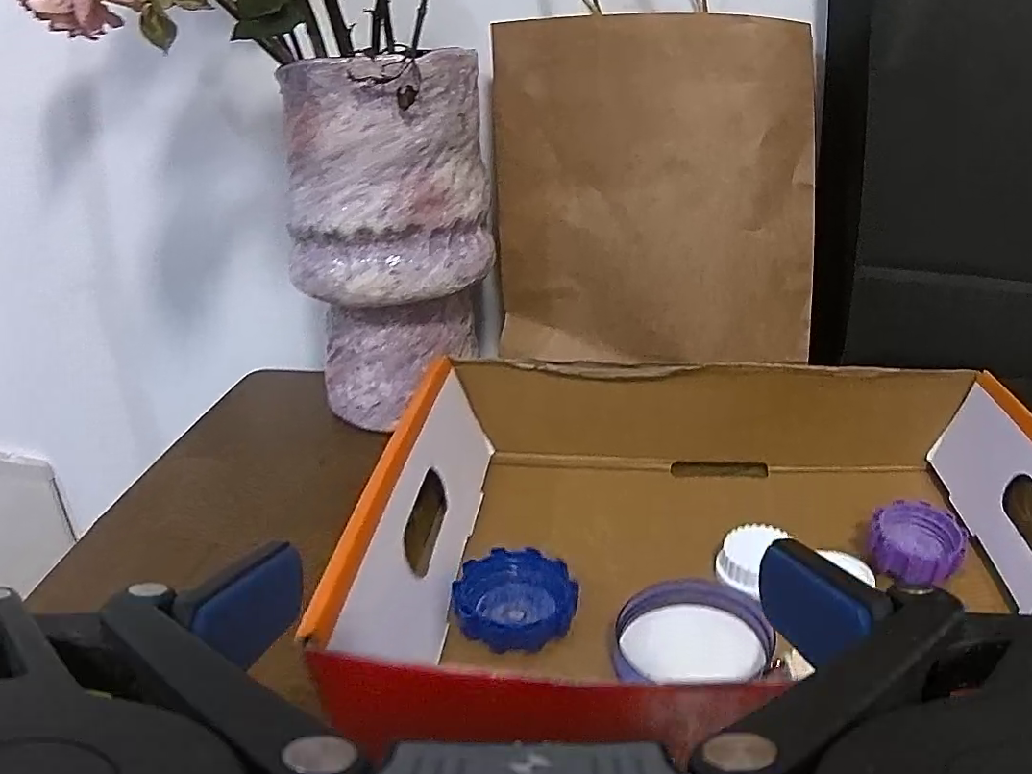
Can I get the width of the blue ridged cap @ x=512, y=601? 5.4 cm
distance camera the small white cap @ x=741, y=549 32.6 cm
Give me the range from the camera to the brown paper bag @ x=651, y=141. 41.7 cm
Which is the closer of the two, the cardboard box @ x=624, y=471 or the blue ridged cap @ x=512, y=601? The blue ridged cap
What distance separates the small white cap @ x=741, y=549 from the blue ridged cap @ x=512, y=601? 11.3 cm
